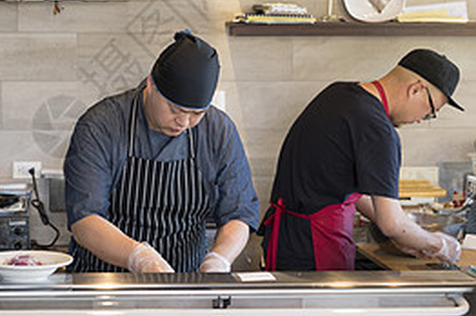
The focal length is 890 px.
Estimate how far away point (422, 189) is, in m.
4.254
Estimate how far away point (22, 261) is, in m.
2.070
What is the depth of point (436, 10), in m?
4.461
